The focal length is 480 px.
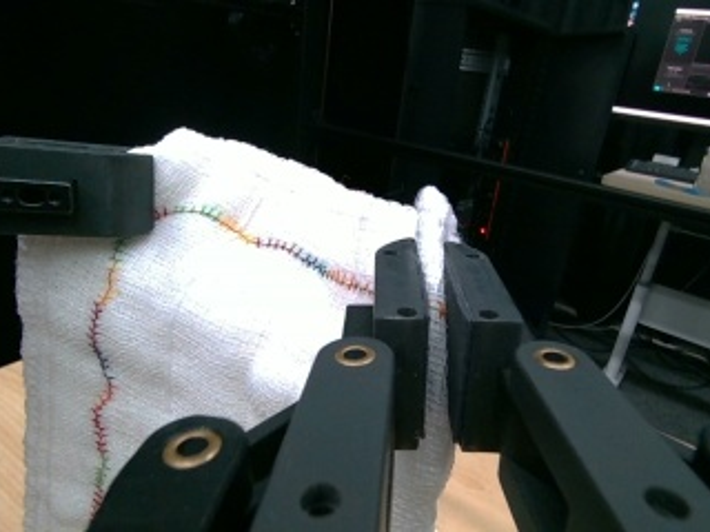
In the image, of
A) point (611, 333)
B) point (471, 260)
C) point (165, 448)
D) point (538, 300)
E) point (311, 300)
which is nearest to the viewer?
point (165, 448)

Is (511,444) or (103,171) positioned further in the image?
(103,171)

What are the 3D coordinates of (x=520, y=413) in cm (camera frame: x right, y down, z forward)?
(2.4, 2.2, 7.0)

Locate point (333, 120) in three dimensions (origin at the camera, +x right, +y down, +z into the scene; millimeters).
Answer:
(-63, -454, 1512)

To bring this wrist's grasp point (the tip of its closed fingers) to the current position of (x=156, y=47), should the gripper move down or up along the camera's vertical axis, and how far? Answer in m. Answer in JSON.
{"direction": "up", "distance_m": 0.512}

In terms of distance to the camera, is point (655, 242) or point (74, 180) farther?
point (655, 242)

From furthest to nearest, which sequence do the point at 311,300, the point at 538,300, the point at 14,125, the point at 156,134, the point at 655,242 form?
the point at 538,300 > the point at 655,242 > the point at 156,134 > the point at 14,125 > the point at 311,300

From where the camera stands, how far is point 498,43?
1.874 m

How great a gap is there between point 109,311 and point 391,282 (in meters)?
0.092

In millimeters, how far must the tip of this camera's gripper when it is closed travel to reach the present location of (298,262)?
42

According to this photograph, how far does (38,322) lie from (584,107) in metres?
1.670

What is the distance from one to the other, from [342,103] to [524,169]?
622mm

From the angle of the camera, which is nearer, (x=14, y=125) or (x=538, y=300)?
(x=14, y=125)

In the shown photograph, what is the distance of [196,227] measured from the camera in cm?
14.7

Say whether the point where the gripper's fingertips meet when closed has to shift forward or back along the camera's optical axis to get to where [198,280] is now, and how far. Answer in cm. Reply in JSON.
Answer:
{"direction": "forward", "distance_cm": 2.6}

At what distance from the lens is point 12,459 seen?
40.2cm

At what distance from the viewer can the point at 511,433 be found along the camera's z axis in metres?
0.073

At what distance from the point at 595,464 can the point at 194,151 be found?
0.136 meters

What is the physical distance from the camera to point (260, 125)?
1.404 metres

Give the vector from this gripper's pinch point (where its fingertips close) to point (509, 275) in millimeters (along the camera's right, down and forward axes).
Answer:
(629, 35, 1864)

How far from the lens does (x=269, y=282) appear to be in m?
0.142

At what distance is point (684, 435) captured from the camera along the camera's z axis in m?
1.392

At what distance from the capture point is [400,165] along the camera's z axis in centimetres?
146.7

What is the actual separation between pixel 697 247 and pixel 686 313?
0.306 m

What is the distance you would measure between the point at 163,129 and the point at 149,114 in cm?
4.7

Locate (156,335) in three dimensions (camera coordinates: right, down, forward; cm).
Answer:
(-5.3, 1.9, 13.3)

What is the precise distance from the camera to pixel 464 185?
1996 millimetres
